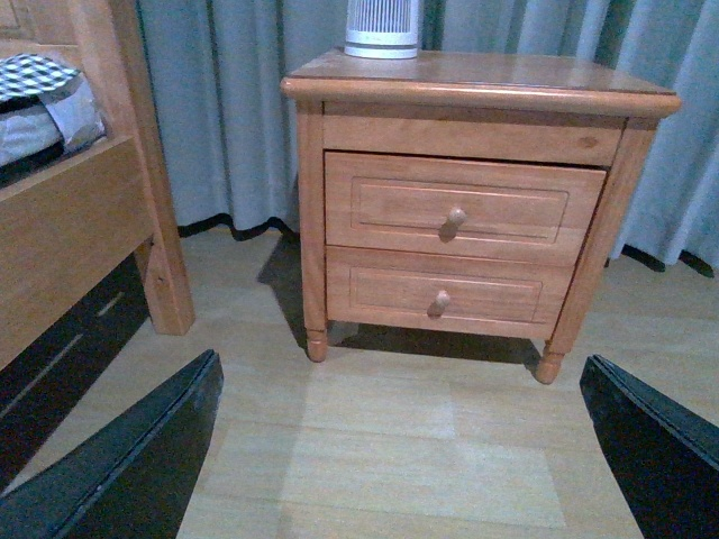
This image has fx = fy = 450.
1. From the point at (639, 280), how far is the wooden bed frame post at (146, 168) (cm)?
110.2
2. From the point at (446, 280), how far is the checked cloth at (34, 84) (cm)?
57.8
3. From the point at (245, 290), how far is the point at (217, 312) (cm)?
9.7
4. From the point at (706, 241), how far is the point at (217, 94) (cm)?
125.2
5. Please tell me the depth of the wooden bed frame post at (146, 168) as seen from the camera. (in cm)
66.4
